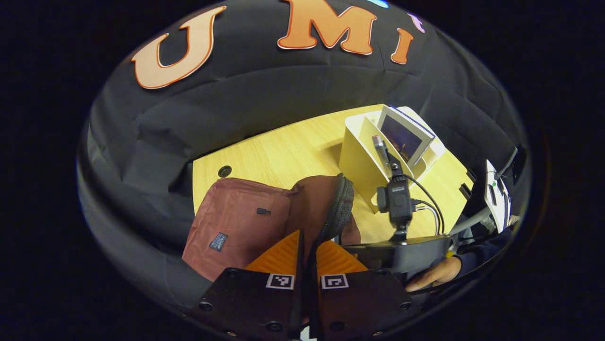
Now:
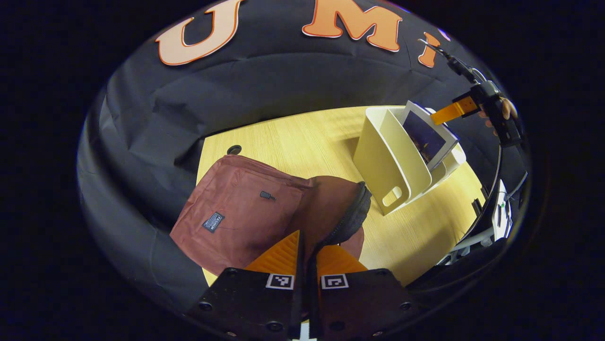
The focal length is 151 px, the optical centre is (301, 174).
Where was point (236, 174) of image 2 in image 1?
[232, 195]
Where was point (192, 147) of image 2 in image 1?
[182, 171]
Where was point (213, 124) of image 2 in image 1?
[199, 146]
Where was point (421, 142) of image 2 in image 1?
[399, 143]
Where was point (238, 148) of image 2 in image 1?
[228, 168]
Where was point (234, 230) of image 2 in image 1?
[241, 247]
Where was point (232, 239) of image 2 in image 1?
[240, 256]
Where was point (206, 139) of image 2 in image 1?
[194, 162]
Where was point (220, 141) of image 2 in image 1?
[209, 163]
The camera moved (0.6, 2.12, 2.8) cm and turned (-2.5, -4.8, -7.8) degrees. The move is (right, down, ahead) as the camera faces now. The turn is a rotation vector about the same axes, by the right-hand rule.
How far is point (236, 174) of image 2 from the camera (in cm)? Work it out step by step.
Match in image 1: (232, 195)
Lens distortion: small
Corrected for the turn = (232, 195) rotated by (2.5, 4.8, 7.8) degrees = (245, 179)
Shift in x = 245 - 236 = 9 px, too small to triangulate
Depth by eye: about 34.1 cm
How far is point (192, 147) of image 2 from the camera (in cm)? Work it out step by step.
Match in image 1: (182, 171)
Lens distortion: too large to triangulate
Depth by eye: about 50.4 cm
